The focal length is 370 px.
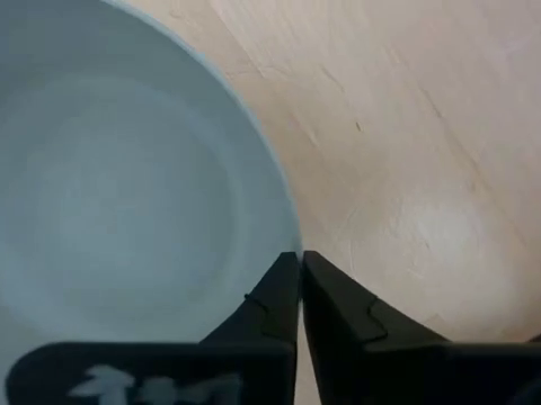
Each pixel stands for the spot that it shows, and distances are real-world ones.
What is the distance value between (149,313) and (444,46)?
170 millimetres

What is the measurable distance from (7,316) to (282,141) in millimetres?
141

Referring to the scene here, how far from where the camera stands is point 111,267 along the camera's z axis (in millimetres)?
165

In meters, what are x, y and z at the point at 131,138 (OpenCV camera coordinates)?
(-0.059, -0.027, 0.153)

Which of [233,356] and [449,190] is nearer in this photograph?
[233,356]

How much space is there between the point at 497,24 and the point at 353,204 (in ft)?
0.293

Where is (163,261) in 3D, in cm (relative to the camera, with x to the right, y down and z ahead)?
(-4.8, 2.7, 16.3)

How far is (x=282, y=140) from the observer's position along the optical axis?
0.154 metres

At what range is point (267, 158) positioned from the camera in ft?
0.492

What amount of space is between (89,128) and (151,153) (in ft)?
0.092

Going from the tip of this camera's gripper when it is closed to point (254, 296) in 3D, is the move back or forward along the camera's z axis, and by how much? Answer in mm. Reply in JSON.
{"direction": "back", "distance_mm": 34}

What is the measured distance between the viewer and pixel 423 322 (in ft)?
0.565

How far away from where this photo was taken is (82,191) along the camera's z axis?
159mm

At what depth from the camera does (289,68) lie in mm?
148

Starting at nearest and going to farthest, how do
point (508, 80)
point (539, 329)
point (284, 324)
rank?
point (284, 324) → point (508, 80) → point (539, 329)

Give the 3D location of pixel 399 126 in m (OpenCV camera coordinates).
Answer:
(0.053, -0.032, 0.152)

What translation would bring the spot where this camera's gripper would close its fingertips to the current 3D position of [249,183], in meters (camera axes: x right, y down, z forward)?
(-0.017, -0.027, 0.043)

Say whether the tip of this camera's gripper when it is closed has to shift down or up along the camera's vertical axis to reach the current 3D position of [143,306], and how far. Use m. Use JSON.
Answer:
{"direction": "down", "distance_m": 0.029}

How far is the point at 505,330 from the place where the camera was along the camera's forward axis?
17.1 cm

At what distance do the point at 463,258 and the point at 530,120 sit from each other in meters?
0.063

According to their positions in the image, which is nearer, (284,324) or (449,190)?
(284,324)

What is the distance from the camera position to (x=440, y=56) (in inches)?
5.74

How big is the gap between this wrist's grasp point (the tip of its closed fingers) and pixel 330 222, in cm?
5.7

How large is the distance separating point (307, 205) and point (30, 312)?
0.132 m

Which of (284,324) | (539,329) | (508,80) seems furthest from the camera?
(539,329)

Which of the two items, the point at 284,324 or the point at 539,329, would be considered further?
the point at 539,329

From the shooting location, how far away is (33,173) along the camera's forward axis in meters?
0.156
